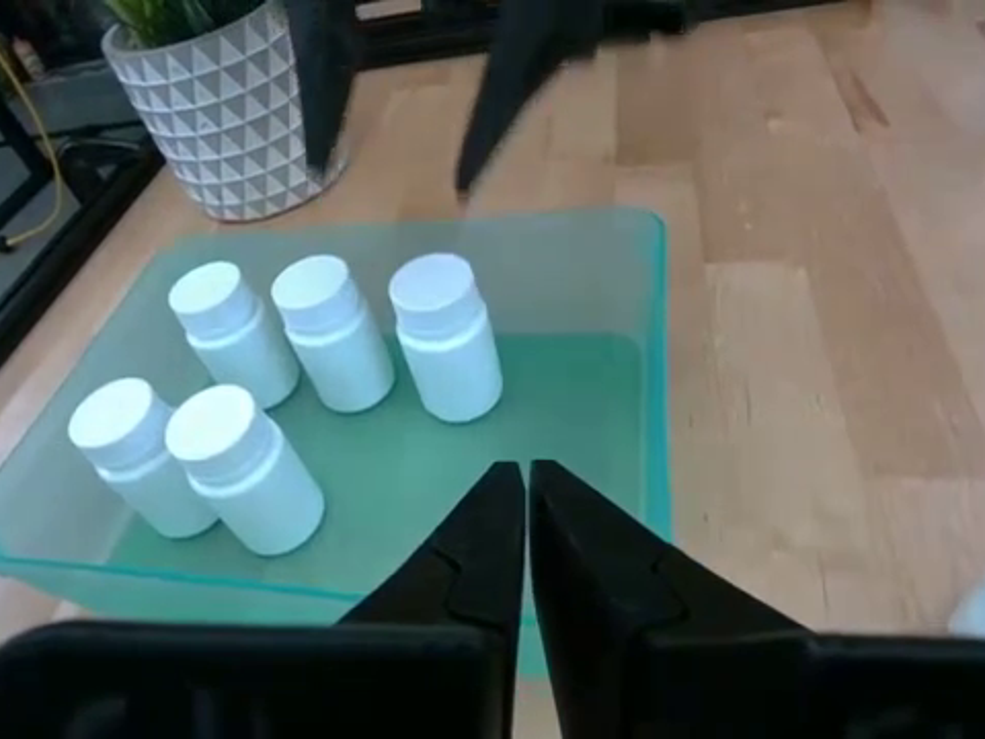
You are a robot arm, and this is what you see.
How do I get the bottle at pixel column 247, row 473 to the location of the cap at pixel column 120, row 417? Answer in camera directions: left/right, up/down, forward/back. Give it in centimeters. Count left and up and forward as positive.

5.3, 2.0, 1.1

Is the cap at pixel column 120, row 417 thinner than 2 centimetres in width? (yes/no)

No.

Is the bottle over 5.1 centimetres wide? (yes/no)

No.

